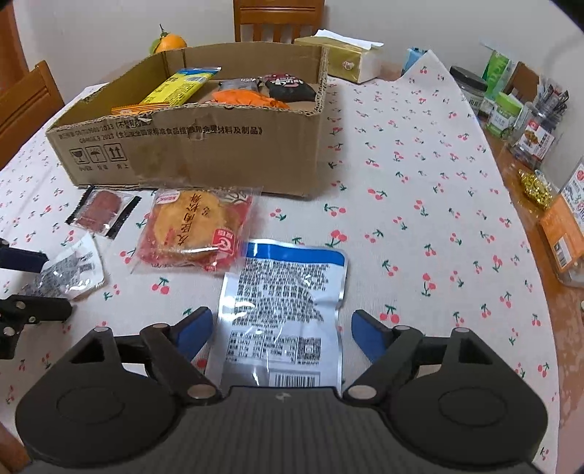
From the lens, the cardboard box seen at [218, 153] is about 18 cm away.
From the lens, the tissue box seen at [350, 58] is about 34 cm away.
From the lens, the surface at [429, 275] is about 18 cm away.
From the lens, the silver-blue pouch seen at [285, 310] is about 16 cm away.
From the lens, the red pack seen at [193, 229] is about 17 cm away.
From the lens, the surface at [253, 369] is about 14 cm away.
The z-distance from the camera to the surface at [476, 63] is 81 cm.
